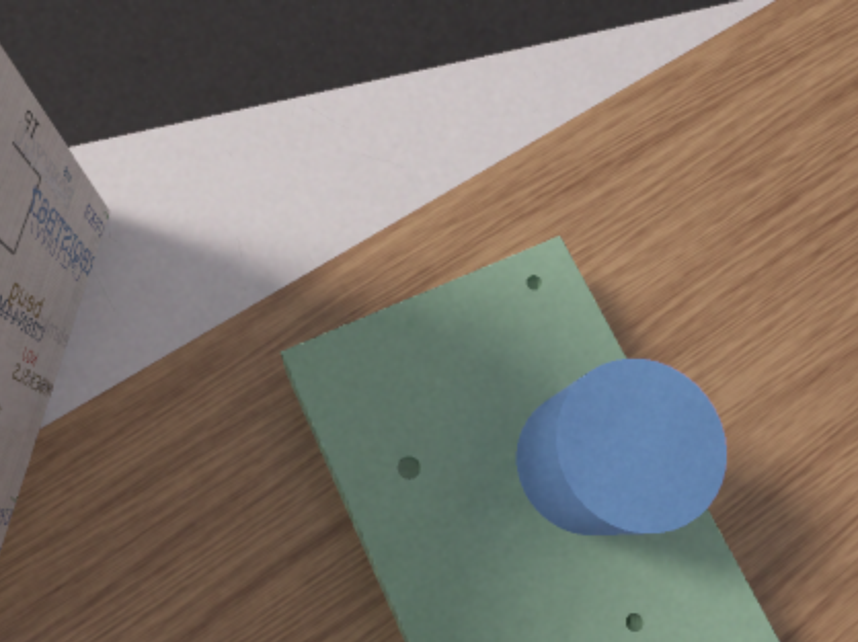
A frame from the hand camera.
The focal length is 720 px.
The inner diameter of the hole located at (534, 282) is 0.5 centimetres.
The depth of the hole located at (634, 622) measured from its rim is 1.0 centimetres.
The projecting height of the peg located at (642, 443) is 4.0 centimetres.
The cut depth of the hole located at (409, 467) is 0.5 centimetres.
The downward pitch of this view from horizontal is 71°.
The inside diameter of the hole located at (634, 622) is 0.5 centimetres.
